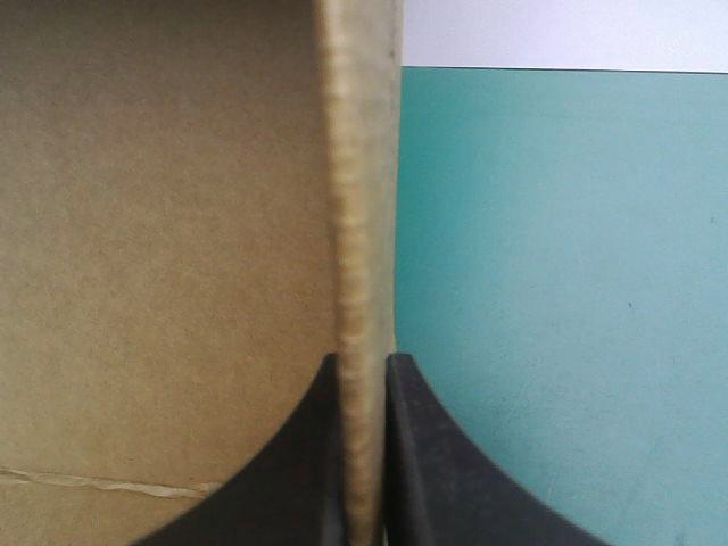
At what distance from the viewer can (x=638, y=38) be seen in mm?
484

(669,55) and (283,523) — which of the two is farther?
(669,55)

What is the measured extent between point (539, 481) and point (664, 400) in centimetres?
9.4

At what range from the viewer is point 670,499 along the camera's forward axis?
1.090 ft

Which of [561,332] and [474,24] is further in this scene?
[474,24]

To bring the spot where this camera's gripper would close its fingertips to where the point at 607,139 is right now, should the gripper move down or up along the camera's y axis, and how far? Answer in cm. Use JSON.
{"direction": "up", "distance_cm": 11.8}

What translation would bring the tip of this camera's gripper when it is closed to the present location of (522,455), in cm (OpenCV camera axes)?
(10.2, 10.3, 24.3)

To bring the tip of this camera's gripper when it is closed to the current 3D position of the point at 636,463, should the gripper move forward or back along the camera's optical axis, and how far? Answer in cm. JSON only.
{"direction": "forward", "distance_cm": 22.3}

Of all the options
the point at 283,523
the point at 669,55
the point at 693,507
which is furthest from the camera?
the point at 669,55

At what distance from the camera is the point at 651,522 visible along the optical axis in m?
0.33

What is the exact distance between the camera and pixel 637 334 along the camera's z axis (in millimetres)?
379

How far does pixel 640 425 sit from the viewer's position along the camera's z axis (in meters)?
0.35

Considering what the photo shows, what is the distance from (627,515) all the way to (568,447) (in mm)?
48

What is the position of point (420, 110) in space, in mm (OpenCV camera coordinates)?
(53, -125, 520)

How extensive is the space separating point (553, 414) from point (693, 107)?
0.27m

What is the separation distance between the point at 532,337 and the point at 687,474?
0.12 metres

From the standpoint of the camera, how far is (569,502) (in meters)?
0.35

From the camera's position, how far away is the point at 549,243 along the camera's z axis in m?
0.42

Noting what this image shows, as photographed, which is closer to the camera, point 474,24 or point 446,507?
point 446,507

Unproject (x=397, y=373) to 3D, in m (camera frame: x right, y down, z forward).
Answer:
(0.007, 0.024, 0.107)

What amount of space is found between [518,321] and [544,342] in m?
0.02

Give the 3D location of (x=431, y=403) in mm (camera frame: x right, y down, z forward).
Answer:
(12, 27, 96)

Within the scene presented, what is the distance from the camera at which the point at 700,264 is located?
0.39 metres

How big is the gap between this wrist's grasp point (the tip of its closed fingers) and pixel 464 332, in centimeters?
30.2

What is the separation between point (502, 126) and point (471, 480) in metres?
0.45

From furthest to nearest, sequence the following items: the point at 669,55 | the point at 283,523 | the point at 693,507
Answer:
the point at 669,55 → the point at 693,507 → the point at 283,523

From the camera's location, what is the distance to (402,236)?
0.47 metres
